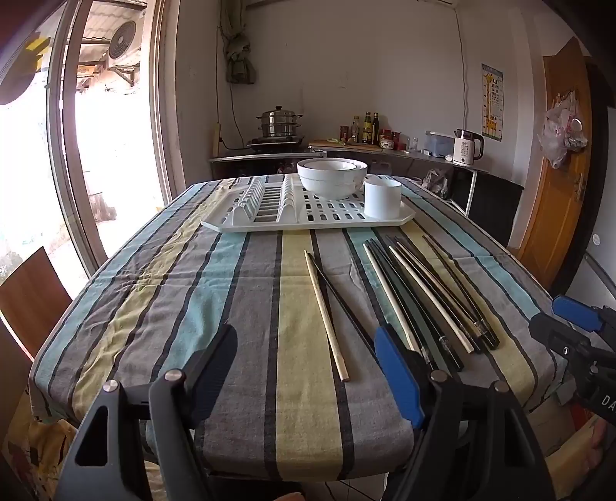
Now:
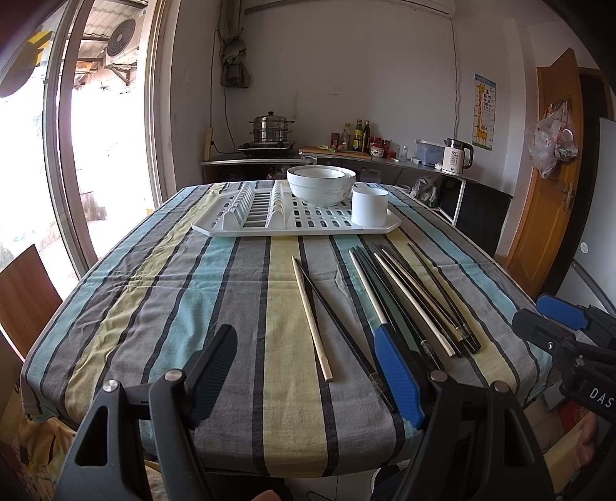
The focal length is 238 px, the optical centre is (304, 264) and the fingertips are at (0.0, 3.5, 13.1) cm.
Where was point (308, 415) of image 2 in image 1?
[322, 418]
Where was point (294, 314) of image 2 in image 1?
[307, 311]
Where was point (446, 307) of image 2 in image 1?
[463, 301]
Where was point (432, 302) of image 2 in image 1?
[450, 296]
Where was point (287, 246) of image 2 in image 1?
[299, 240]
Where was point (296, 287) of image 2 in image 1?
[310, 283]
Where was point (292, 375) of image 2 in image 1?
[306, 376]
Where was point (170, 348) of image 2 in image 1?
[179, 348]
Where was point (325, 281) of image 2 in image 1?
[340, 276]
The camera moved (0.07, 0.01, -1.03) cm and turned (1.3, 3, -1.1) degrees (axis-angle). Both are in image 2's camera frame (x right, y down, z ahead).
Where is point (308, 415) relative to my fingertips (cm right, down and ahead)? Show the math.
Match in image 1: (322, 418)
Lens distortion: too large to triangulate
Estimated depth ~ 14.9 cm
Right of the camera ~ 0.3 cm
Down from the camera ~ 11.0 cm
Offset = (right, down, depth) - fingertips = (0.3, 11.0, 14.9) - (0.0, 3.5, 13.1) = (0.3, 7.5, 1.8) cm
Would the fingertips close on that exact spot? no
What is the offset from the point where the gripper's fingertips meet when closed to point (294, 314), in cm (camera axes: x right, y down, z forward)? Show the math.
Match in image 1: (307, 311)
Lens distortion: small
Corrected for the turn = (307, 311) rotated by (-1.3, -3, 1.1) degrees = (294, 317)
Disparity in y = 317 - 314 = 3 px, too small to triangulate
Estimated depth ~ 24.2 cm
Right of the camera = (x - centre x) * depth / focal length = (294 - 304) * 24.2 / 238 = -1.0 cm
Down from the camera = (y - centre y) * depth / focal length = (314 - 264) * 24.2 / 238 = 5.1 cm
Offset = (right, down, depth) - fingertips = (-1.0, 5.1, 24.2) - (0.0, 3.5, 13.1) = (-1.0, 1.6, 11.1) cm
Would the fingertips close on that exact spot? no
